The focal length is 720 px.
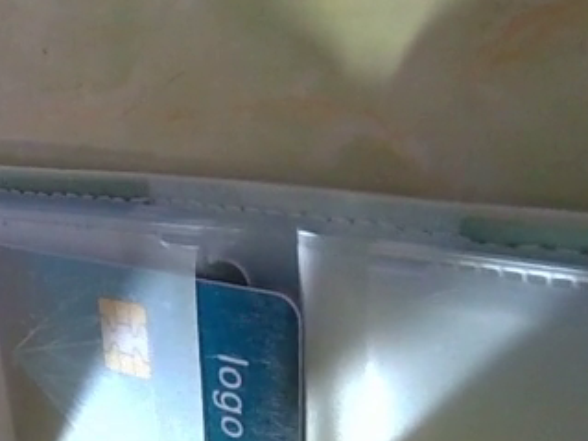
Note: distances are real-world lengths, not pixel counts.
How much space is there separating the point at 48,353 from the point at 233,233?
0.143 ft

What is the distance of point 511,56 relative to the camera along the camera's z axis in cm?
7.3

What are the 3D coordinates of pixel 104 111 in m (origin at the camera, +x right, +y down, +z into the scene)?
(-0.027, -0.015, 0.101)

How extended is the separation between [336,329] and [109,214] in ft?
0.13

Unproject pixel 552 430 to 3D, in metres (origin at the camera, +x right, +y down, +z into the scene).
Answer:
(0.026, 0.021, 0.075)

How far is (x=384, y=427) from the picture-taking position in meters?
0.08

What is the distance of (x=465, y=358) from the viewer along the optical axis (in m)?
0.08

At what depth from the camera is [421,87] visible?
7.8cm

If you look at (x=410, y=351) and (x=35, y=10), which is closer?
(x=410, y=351)

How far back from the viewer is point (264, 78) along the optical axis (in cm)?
8.7

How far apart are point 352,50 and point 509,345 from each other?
35 millimetres

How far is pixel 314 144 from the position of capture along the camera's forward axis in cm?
8.5

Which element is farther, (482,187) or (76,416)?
(76,416)

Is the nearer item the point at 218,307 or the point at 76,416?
the point at 218,307

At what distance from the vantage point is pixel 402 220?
0.08 m

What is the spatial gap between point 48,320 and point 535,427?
0.237ft

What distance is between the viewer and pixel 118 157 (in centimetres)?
10.2

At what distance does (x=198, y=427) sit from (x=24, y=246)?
0.134 ft

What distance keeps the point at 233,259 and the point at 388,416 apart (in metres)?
0.03

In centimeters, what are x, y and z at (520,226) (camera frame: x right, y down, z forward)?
(2.2, 0.1, 7.5)

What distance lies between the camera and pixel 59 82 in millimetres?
105
